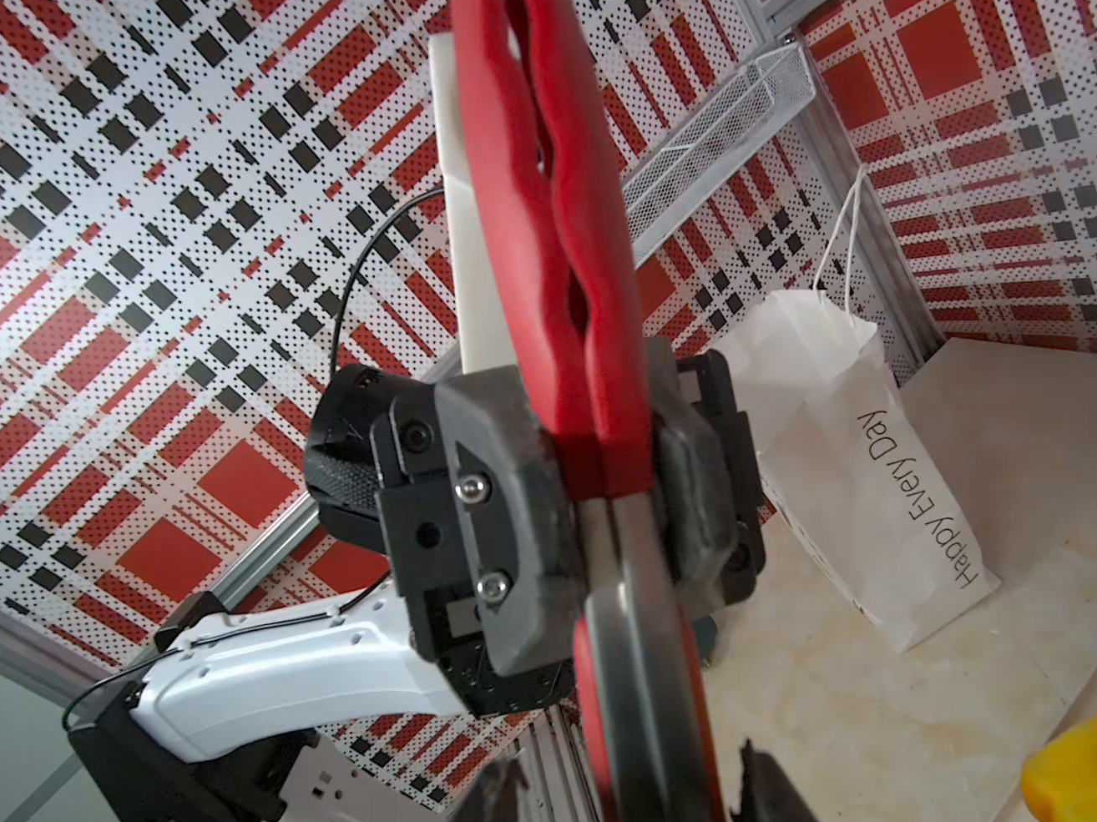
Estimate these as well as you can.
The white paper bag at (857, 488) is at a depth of 45.1 cm.
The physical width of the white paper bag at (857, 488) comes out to 11.9 cm.
